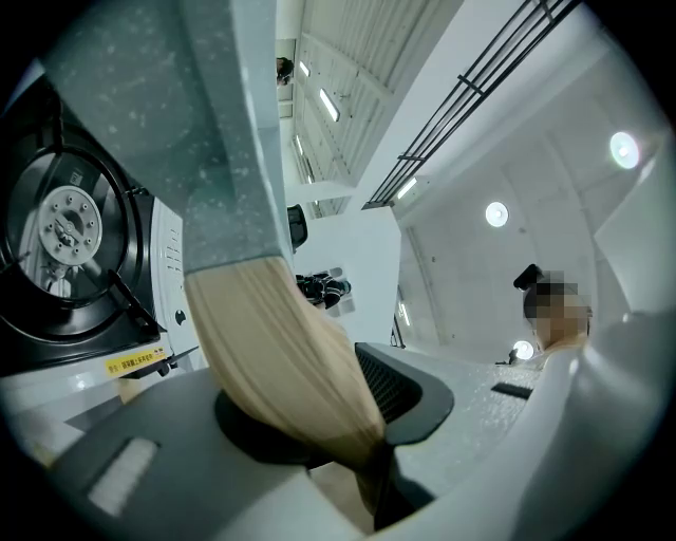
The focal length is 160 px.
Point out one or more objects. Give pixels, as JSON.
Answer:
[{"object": "stove", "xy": [167, 264]}, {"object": "black metal burner", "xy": [66, 228]}]

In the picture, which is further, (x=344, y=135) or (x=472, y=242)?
(x=472, y=242)

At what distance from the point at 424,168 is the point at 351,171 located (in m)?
1.60

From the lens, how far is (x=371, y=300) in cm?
337.8

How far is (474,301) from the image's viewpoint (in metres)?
3.61

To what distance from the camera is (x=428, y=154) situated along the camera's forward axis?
224.6cm

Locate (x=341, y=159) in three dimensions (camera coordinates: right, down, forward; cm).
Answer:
(10.6, -243.9, 315.7)

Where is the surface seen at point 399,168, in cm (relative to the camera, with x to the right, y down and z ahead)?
(115.5, -183.2, 254.4)

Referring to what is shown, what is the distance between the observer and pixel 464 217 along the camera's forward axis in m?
3.40

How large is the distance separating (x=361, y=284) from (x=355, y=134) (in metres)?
2.96

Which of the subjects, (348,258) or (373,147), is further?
(348,258)

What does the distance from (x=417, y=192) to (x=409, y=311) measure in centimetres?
466.5

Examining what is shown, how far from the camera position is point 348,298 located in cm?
311.4

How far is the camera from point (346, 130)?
8.466ft

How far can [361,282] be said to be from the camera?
3.36m

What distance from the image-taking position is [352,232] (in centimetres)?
343.4

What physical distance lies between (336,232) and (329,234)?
166 mm

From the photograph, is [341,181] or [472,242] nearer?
[341,181]
